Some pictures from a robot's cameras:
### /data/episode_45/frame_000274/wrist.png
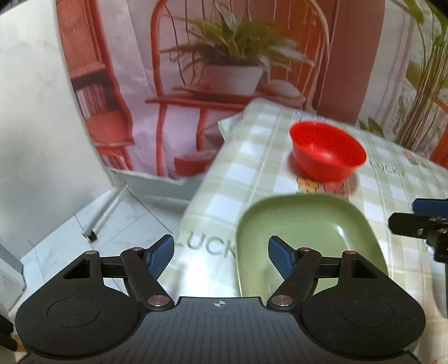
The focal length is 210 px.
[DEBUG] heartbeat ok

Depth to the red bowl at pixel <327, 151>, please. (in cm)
29.5 centimetres.
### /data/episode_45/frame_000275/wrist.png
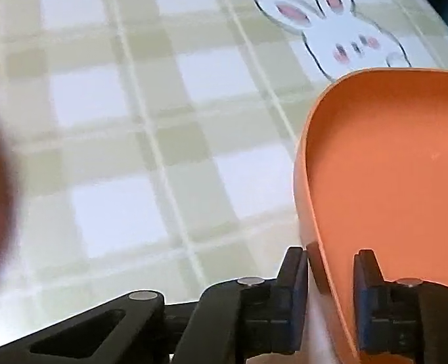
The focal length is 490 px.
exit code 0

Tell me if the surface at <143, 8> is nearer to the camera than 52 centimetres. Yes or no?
Yes.
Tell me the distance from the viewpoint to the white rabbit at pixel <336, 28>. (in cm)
Maybe 28.7 centimetres.
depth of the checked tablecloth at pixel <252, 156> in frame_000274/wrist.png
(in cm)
It's 29.8 centimetres away.
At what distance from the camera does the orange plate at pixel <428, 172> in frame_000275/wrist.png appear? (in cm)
About 19.4 centimetres from the camera.
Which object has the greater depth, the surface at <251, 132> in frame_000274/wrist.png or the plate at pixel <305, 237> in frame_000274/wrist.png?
The surface at <251, 132> in frame_000274/wrist.png lies farther out.
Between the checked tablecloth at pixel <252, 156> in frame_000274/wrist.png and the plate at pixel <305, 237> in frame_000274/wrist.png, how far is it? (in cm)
About 14.4 centimetres, straight-line.
